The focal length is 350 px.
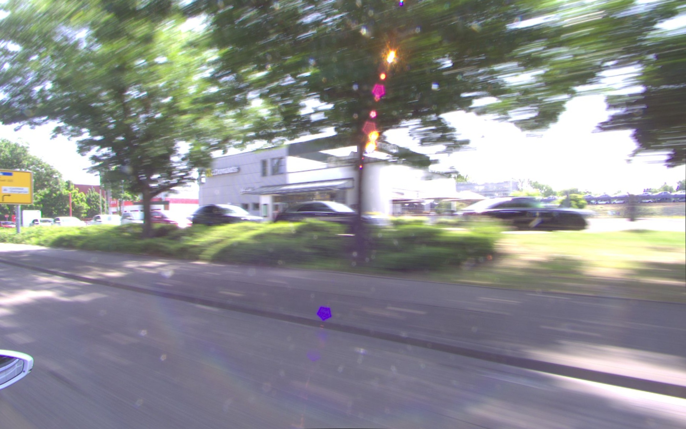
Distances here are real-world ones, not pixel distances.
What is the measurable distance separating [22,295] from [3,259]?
9802 millimetres

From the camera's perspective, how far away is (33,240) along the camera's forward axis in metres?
22.3

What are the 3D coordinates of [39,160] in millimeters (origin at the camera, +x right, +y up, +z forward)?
(-31607, 6069, 36437)

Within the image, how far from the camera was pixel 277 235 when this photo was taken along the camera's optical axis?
12.5m

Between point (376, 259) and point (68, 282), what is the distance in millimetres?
8117

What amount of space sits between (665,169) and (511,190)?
54021 millimetres

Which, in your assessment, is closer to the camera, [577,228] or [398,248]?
[398,248]

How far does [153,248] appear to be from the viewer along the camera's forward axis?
1375 centimetres

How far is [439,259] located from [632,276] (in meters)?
3.85

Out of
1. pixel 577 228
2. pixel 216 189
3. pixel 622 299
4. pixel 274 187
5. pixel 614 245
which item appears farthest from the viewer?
pixel 216 189

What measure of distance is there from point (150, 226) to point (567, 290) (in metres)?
16.7

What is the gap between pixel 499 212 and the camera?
1294 cm

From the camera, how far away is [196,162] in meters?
16.1

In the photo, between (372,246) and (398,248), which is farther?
(398,248)

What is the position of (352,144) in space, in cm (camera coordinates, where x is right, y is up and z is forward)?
(24, 195, 937)

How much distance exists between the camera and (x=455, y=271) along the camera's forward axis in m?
8.53

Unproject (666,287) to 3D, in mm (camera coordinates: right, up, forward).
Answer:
(5838, -1149, 6335)

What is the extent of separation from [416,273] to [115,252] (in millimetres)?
13158

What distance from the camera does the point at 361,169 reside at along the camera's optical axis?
30.4 ft

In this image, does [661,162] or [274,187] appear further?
[274,187]

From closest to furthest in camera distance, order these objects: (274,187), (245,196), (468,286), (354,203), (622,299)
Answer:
(622,299) < (468,286) < (354,203) < (274,187) < (245,196)

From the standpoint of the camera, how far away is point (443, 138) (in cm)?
871

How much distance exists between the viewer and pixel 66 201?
2208 inches
